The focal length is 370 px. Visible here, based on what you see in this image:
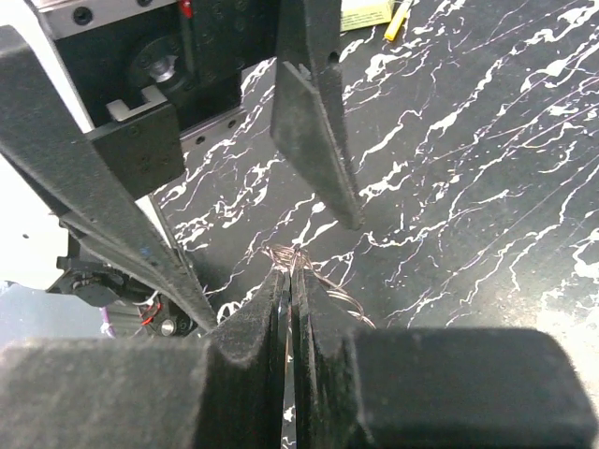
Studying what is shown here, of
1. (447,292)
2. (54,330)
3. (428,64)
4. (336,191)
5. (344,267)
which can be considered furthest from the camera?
(54,330)

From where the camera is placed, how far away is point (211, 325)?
151 mm

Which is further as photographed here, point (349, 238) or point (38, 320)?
point (38, 320)

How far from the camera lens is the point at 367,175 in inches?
16.24

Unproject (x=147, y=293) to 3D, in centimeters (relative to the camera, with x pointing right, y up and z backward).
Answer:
(-19.9, -8.5, -47.7)

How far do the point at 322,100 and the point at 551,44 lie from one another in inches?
13.48

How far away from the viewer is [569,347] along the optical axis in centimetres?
3.3

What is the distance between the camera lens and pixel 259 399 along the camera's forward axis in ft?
0.201

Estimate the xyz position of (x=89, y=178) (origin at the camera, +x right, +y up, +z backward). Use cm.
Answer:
(-6.6, 1.6, -11.4)

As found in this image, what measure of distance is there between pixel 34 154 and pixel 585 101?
41.9cm

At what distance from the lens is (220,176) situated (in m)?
0.519

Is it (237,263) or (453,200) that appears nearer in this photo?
(453,200)

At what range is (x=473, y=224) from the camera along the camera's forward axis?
1.131ft

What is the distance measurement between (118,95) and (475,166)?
327 mm

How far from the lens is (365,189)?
40.8cm

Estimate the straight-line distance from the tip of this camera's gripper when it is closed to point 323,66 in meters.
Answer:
0.087

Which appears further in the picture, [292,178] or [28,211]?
[292,178]

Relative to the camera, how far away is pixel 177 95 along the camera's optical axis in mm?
162

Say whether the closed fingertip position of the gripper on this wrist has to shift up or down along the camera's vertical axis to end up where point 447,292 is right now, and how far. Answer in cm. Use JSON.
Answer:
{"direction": "down", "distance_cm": 4.2}

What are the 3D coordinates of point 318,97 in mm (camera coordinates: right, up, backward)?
(8, 56, -158)

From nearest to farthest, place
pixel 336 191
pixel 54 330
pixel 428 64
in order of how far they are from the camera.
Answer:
pixel 336 191 → pixel 428 64 → pixel 54 330

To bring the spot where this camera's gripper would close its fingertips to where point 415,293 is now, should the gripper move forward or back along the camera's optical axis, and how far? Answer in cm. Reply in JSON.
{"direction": "forward", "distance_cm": 20.0}

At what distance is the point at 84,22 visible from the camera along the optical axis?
0.111m

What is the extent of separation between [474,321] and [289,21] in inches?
11.19

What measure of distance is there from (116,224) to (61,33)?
6.0 cm

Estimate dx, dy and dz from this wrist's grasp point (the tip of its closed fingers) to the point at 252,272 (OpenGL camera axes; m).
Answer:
(-0.049, -0.037, -0.293)

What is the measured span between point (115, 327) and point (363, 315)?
0.366 meters
